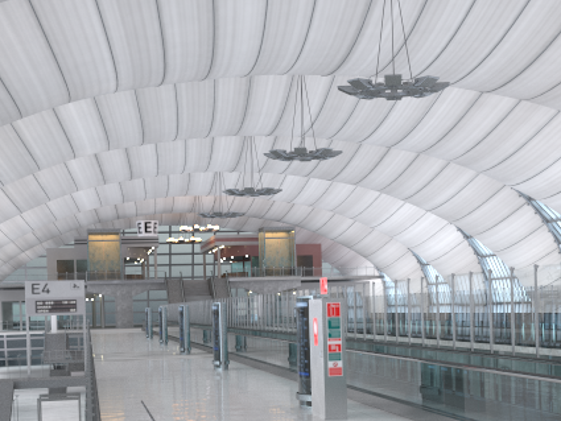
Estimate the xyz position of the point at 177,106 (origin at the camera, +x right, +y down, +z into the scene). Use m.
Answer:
(-5.41, -5.48, 63.54)

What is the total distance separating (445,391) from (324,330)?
8.27 feet

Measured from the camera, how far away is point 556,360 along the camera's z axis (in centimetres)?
1488

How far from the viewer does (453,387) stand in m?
15.2

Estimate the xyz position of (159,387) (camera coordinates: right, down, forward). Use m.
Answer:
(-2.70, 3.94, 26.10)

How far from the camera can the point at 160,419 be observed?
60.5 feet

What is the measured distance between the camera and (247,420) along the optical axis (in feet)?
58.0

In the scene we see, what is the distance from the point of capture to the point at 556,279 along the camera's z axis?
1563cm

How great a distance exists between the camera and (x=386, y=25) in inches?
1844

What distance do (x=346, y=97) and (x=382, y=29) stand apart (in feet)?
57.3

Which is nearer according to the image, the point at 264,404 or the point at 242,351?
the point at 264,404

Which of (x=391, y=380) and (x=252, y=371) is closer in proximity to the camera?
(x=391, y=380)

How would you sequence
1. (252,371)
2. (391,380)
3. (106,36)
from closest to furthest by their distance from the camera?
(391,380)
(252,371)
(106,36)

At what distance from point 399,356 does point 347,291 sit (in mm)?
10702

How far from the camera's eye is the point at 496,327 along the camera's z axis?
708 inches

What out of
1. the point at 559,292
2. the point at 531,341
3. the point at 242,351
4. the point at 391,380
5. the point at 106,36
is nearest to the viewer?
the point at 559,292

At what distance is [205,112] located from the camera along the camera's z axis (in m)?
64.9

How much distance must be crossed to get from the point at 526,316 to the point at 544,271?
3.23 feet

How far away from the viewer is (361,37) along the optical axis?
156ft

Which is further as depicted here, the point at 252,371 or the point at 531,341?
the point at 252,371

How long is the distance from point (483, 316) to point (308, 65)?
3298cm

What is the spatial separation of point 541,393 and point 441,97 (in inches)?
2095

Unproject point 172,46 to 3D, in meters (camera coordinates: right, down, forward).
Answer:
(-4.12, -6.26, 46.37)
